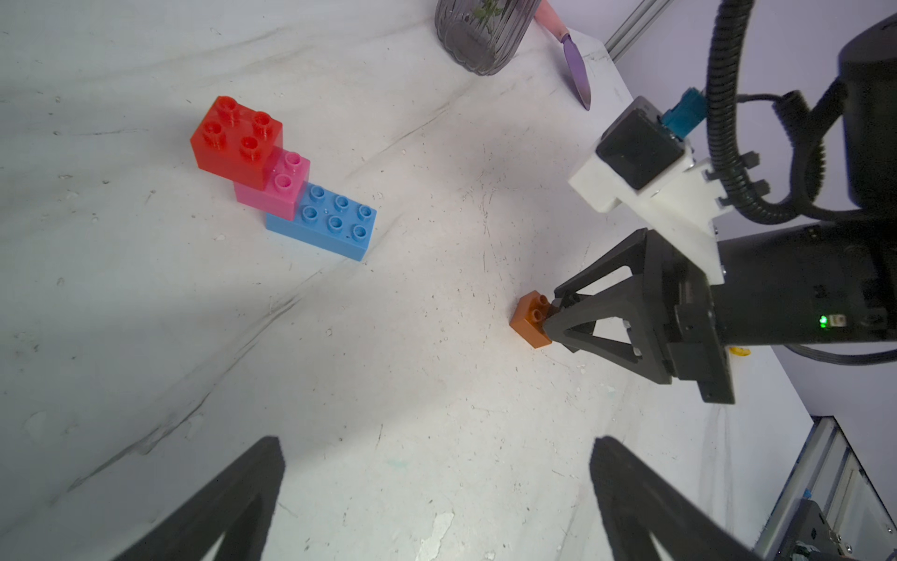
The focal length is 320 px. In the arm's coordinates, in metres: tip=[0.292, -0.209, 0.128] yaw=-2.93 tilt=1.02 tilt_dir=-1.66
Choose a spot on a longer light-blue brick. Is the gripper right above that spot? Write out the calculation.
Longer light-blue brick: at (329, 228)
Going straight down, the gripper lands at: (357, 454)
Error right in the image ≈ -0.039 m
Error up in the image ≈ 0.120 m
Image right, in the arm's axes = (cos(yaw), sin(yaw)) = (cos(-2.93), sin(-2.93)) = (-0.978, -0.210)
Image up, in the arm's axes = (-sin(yaw), cos(yaw)) = (0.210, -0.978)
Move = error right · image right + error up · image up = -0.039 · (-0.978, -0.210) + 0.120 · (0.210, -0.978) = (0.063, -0.109) m
Goal = tip + move = (0.292, -0.209) + (0.063, -0.109) = (0.355, -0.318) m
Distance to move = √(0.063² + (-0.109)²) = 0.126 m
Lined up (within 0.02 m)? 0.126 ≥ 0.02, so no
